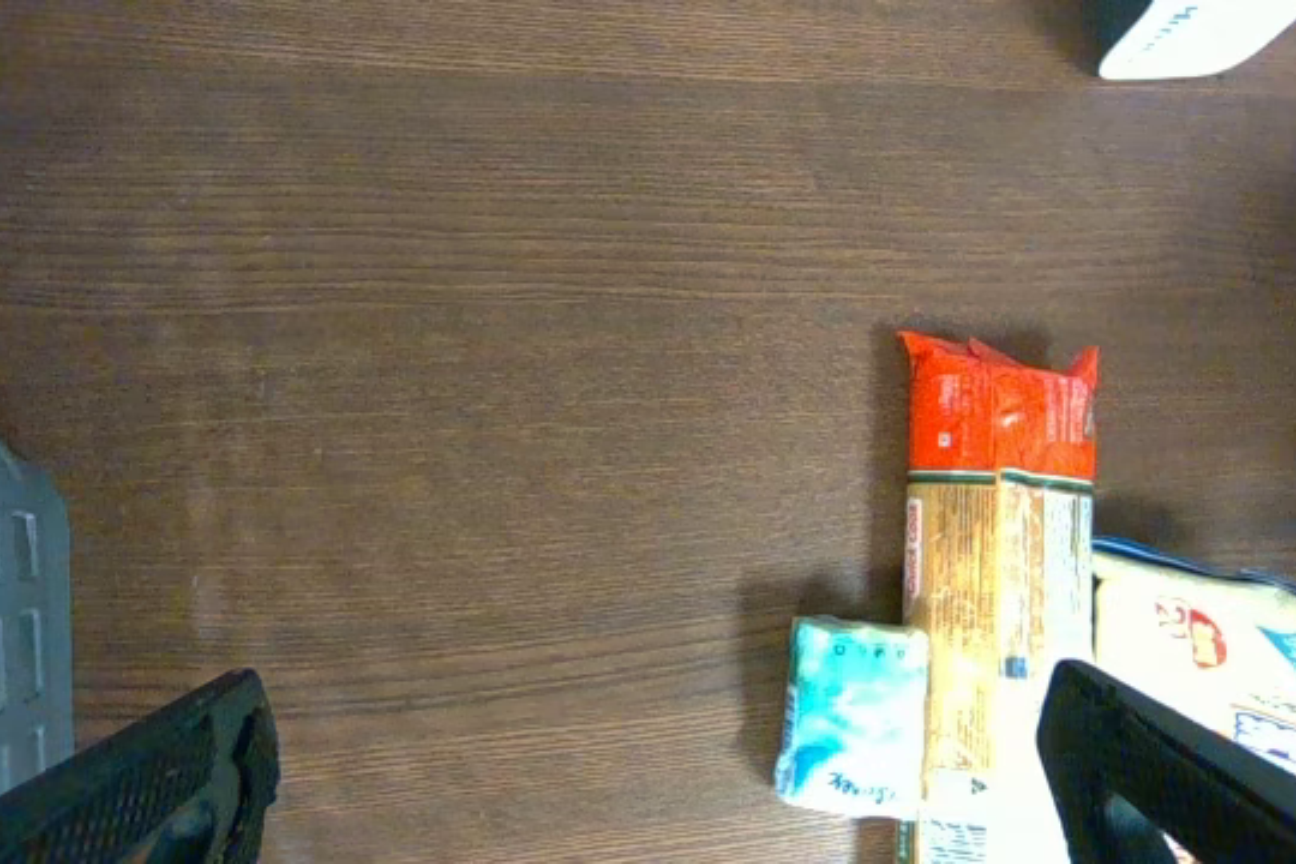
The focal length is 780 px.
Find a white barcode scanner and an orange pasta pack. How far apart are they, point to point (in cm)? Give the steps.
White barcode scanner: at (1170, 37), depth ≈ 36.9 cm
Orange pasta pack: at (1004, 442), depth ≈ 33.1 cm
Gap across the image ≈ 21.7 cm
Depth gap = 36.9 − 33.1 = 3.8 cm
Straight-line distance = √(gap across the image² + depth gap²) = √(21.7² + 3.8²) = 22.0 cm
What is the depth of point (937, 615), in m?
0.327
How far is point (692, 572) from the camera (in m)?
0.337
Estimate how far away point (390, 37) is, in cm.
34.0
